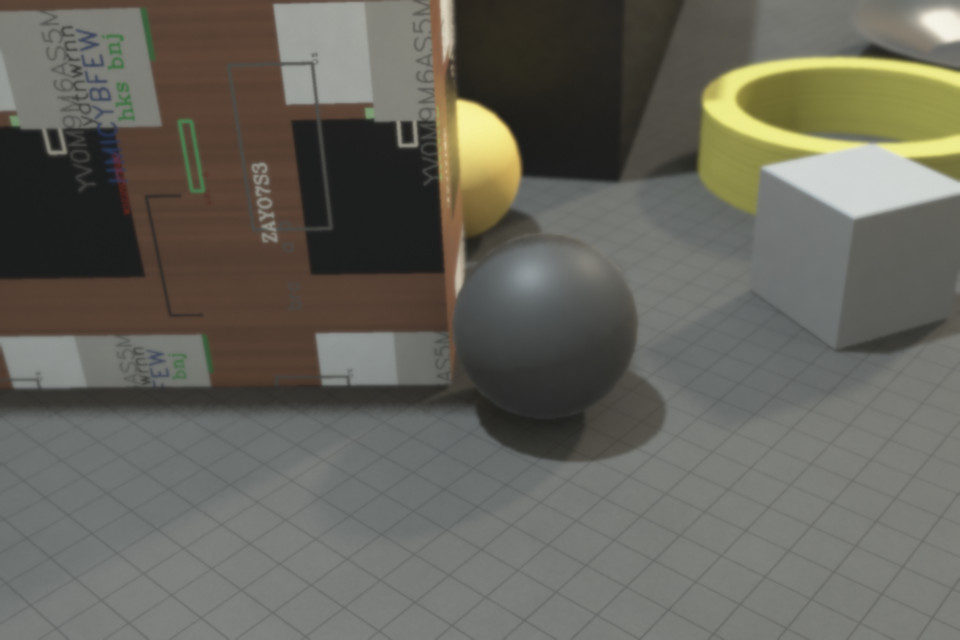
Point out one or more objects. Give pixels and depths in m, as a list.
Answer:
- block (856, 243): 0.244 m

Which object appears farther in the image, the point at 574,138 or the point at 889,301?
the point at 574,138

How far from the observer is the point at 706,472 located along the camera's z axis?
8.63 inches

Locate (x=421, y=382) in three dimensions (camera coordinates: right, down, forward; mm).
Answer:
(-13, 14, 250)

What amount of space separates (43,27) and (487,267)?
3.91 inches

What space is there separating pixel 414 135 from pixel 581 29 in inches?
5.11

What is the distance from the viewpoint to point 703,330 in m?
0.27

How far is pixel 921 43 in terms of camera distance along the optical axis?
457 mm

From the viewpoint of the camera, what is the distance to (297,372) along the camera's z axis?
0.25 m

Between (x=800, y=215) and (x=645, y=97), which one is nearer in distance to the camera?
(x=800, y=215)

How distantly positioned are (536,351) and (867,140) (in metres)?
0.22

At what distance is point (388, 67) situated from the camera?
0.21 m

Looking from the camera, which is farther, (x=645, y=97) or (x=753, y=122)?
(x=645, y=97)

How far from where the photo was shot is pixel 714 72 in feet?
1.49

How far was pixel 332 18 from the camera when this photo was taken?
0.687ft

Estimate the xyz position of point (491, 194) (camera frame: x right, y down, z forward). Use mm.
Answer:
(3, -35, 299)

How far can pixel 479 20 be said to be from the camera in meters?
0.34

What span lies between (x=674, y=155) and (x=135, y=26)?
20.9 cm
